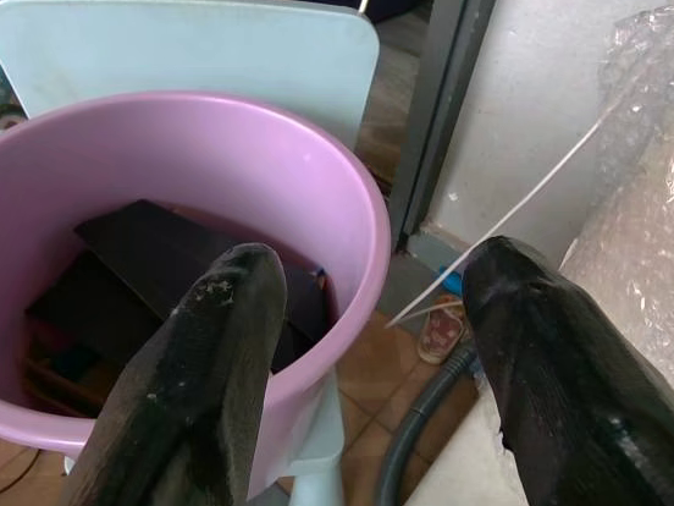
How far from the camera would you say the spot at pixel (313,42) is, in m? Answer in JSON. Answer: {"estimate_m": 0.502}
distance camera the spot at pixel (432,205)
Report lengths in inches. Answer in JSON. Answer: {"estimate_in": 41.6}
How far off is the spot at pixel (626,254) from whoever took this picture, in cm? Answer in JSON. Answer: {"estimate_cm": 25.5}
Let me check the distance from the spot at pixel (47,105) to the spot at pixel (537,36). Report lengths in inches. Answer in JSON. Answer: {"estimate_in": 26.8}
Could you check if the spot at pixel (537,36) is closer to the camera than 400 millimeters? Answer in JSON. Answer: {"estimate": false}
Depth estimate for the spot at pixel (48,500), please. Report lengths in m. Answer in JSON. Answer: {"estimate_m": 0.774}
